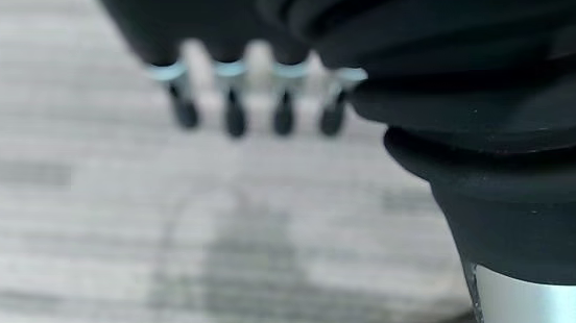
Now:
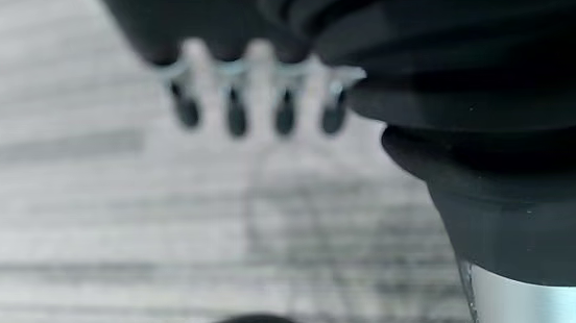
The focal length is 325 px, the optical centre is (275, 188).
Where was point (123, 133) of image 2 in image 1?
[50, 168]
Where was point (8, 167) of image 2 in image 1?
out of view
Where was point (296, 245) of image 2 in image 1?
[194, 293]
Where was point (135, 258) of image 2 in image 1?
[40, 290]
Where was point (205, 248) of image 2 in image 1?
[111, 287]
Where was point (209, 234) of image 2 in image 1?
[118, 275]
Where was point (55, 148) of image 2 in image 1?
out of view
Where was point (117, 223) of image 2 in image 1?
[28, 253]
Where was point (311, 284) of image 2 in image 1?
out of view
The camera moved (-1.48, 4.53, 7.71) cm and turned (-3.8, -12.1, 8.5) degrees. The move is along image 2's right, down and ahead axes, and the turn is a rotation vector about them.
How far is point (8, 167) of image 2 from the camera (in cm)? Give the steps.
Match in image 1: out of view, so can't triangulate
Depth: about 41.8 cm
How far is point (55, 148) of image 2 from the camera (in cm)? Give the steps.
Match in image 1: out of view, so can't triangulate
Depth: about 40.6 cm
